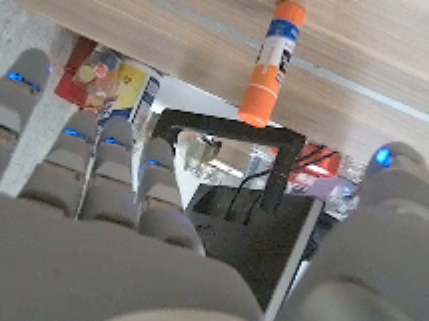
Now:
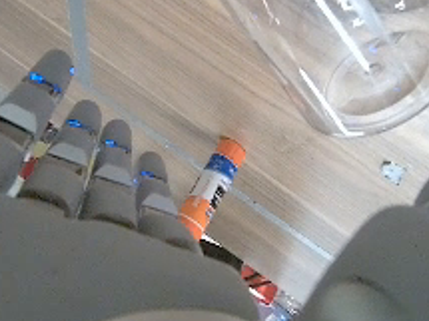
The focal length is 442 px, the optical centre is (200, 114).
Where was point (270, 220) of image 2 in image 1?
[335, 82]
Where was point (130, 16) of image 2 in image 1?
out of view
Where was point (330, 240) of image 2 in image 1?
[399, 86]
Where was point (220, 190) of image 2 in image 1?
[286, 53]
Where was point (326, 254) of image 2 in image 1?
[397, 104]
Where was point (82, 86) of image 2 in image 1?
out of view
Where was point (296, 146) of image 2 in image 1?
out of view
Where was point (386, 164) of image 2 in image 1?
out of view
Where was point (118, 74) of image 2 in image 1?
out of view
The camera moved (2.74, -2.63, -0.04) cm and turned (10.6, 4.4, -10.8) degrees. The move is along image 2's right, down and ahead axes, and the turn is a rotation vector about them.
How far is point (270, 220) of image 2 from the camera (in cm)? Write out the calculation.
Match in image 1: (335, 82)
Lens distortion: small, but non-square pixels can throw off triangulation
Depth by eye ≈ 50.2 cm
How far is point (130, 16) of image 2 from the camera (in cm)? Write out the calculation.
Match in image 1: out of view, so can't triangulate
Depth by eye ≈ 33.6 cm
